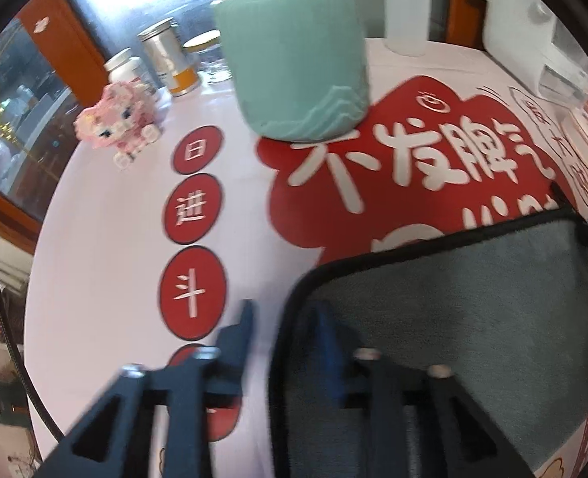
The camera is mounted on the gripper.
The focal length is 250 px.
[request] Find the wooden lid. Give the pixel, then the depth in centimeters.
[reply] not in frame
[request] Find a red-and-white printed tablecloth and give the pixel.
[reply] column 104, row 254
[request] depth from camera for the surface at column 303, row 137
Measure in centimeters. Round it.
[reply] 17
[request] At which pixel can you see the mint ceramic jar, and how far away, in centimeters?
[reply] column 296, row 62, 12 centimeters
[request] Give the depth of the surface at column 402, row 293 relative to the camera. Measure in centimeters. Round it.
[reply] 12
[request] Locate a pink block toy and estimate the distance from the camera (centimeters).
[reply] column 117, row 123, 19 centimeters
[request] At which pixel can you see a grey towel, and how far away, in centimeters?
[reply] column 464, row 314, 11 centimeters
